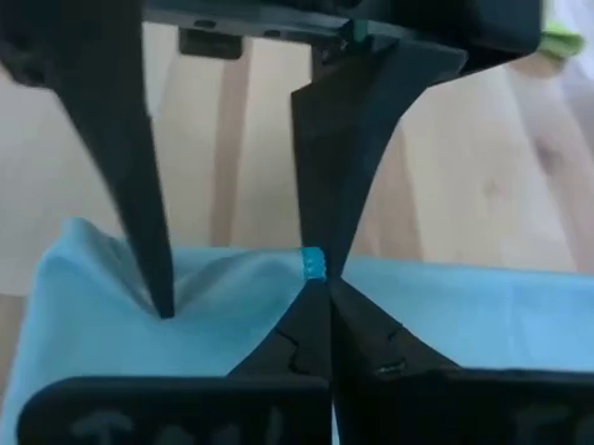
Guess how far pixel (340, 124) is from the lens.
Approximately 123 millimeters
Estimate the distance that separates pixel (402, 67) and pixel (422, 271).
Approximately 103 millimeters
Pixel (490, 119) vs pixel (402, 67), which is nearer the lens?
Pixel (402, 67)
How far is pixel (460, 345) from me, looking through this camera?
Approximately 171 millimeters
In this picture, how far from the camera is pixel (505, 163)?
Approximately 236 millimeters
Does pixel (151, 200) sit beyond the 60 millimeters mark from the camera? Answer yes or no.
Yes
